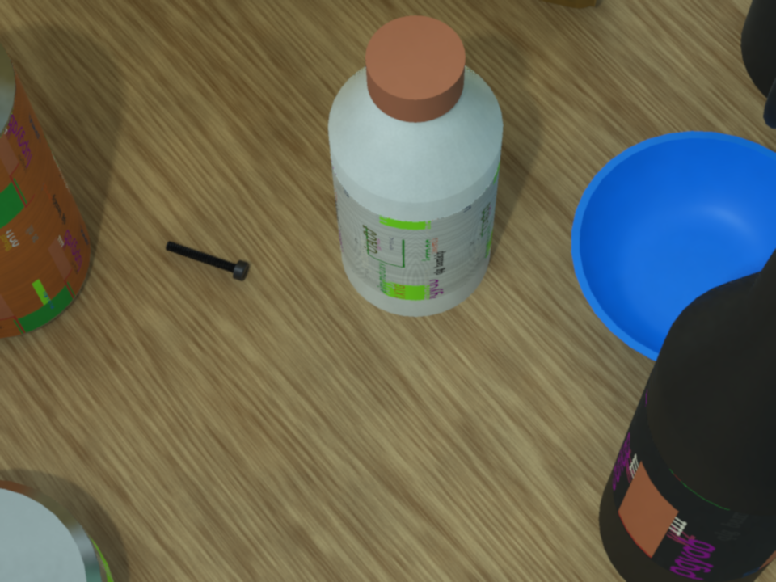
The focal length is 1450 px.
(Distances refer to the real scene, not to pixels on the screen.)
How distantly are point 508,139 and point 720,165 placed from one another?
0.083m

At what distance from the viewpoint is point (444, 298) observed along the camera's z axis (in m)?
0.530

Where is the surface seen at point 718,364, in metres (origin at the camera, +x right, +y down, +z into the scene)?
(0.081, 0.018, 0.354)

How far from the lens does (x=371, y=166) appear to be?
0.455 m

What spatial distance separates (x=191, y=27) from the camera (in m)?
0.596

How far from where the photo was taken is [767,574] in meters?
0.497

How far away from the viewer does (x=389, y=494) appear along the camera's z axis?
511 millimetres

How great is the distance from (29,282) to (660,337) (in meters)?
0.226

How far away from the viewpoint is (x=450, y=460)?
1.694 ft

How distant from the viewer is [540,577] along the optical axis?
498 mm

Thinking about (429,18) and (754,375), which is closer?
(754,375)

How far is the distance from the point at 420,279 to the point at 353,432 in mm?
61

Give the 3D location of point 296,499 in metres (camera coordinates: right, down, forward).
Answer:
(-0.032, 0.074, 0.511)

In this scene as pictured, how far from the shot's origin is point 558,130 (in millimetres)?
572

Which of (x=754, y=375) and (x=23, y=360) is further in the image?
(x=23, y=360)

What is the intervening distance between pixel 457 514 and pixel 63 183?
181 millimetres

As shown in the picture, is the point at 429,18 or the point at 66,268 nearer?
the point at 429,18
